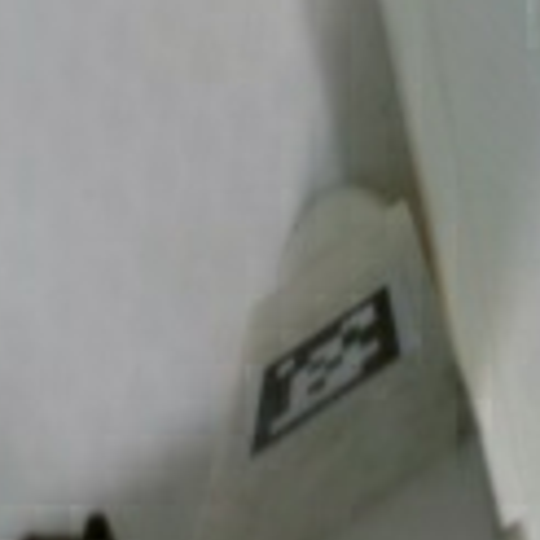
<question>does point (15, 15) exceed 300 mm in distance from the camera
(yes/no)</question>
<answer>no</answer>
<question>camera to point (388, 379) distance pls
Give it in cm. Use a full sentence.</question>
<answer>In this image, the depth of point (388, 379) is roughly 8.3 cm.</answer>
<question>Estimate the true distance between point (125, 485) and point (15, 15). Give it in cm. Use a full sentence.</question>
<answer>The distance from point (125, 485) to point (15, 15) is 6.3 cm.</answer>
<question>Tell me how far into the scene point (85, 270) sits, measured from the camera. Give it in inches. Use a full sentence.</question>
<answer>Measured from the camera, point (85, 270) is 6.3 in away.</answer>
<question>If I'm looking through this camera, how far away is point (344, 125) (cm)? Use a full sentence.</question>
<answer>Point (344, 125) appears at a camera distance of 15.1 cm.</answer>
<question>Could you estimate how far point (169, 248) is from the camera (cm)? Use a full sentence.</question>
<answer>In camera coordinates, point (169, 248) has a depth of 15.8 cm.</answer>
